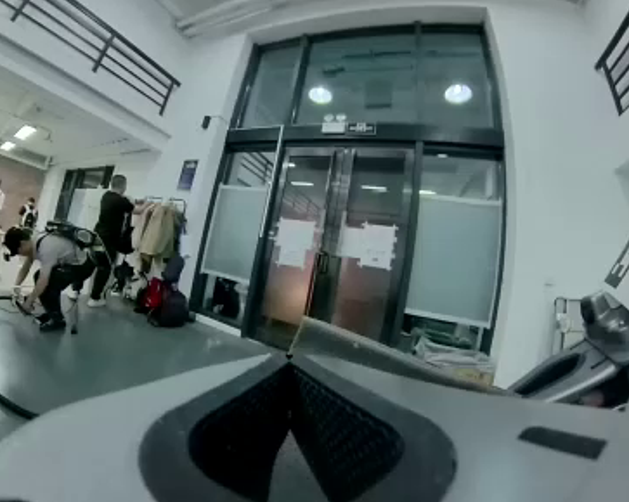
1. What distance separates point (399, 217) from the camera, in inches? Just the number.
109.1
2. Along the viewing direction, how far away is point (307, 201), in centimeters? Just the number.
310.8
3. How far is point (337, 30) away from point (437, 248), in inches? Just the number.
143.6
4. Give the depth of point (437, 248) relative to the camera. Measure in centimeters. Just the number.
260.3
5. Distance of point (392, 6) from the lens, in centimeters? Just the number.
271.7
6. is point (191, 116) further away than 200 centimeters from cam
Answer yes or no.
Yes.
